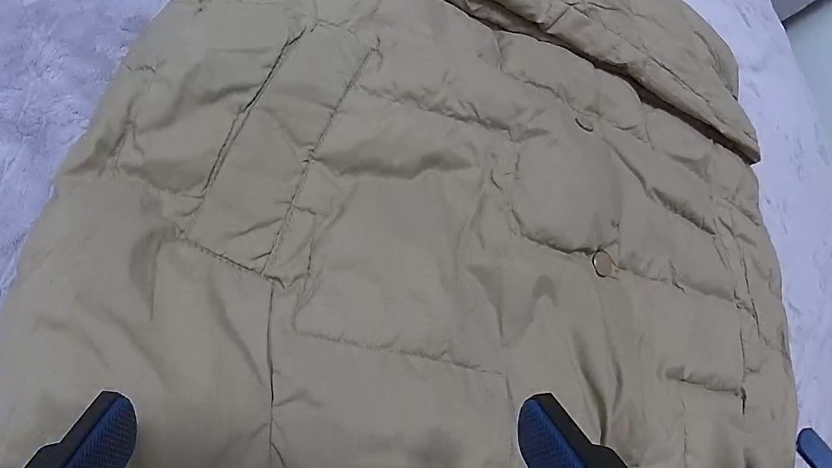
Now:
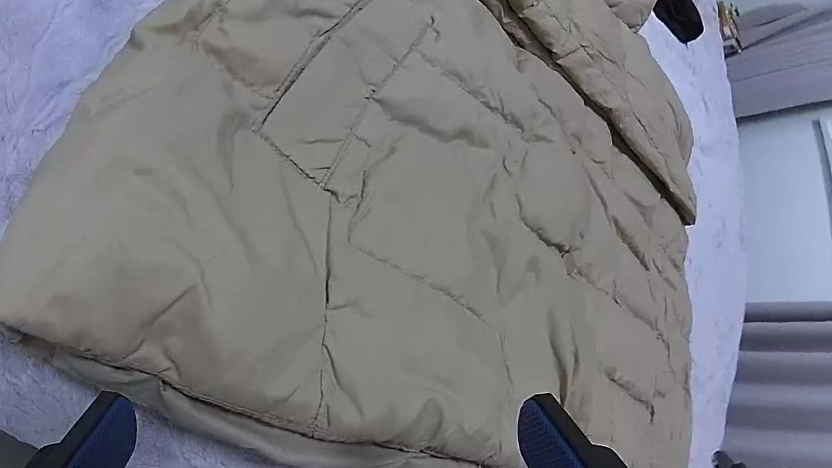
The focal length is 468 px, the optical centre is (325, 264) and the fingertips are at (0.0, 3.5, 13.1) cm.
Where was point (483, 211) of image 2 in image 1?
[470, 242]
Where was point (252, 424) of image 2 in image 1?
out of view
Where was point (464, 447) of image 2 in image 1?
out of view
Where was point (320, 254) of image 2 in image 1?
[259, 351]
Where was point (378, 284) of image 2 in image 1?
[331, 367]
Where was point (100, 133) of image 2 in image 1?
[26, 293]
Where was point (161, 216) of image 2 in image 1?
[78, 364]
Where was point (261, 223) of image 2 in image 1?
[185, 339]
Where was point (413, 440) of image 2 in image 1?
out of view
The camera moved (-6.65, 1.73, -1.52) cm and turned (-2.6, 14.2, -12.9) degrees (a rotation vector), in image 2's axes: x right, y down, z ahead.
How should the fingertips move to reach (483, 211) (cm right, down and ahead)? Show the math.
Match in image 1: (470, 242)
Lens distortion: small
Corrected for the turn = (470, 242) rotated by (2.6, -14.2, 12.9) degrees = (354, 241)
Parallax in x = 354 − 483 = -129 px
Pixels from centre = 354 − 325 = 29 px
Depth = (focal length × move right − pixels from centre × move ahead) / parallax = (468 × (-6.65) − 29 × (-1.52)) / (-129) = (-3112.2 − (-44.08)) / (-129) = -3068.12 / (-129) = 23.8 cm
Right of the camera ≈ 8.4 cm
Down from the camera ≈ -2.8 cm
Offset = (right, down, depth) − fingertips = (8.4, -2.8, 23.8) − (0.0, 3.5, 13.1) = (8.4, -6.3, 10.7) cm
Between the fingers? no
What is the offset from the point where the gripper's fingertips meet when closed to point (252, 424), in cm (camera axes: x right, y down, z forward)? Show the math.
Match in image 1: out of view, so can't triangulate
Depth ≈ 13.8 cm
Right of the camera ≈ -2.3 cm
Down from the camera ≈ 4.9 cm
Offset = (right, down, depth) − fingertips = (-2.3, 4.9, 13.8) − (0.0, 3.5, 13.1) = (-2.3, 1.4, 0.7) cm
Between the fingers? maybe
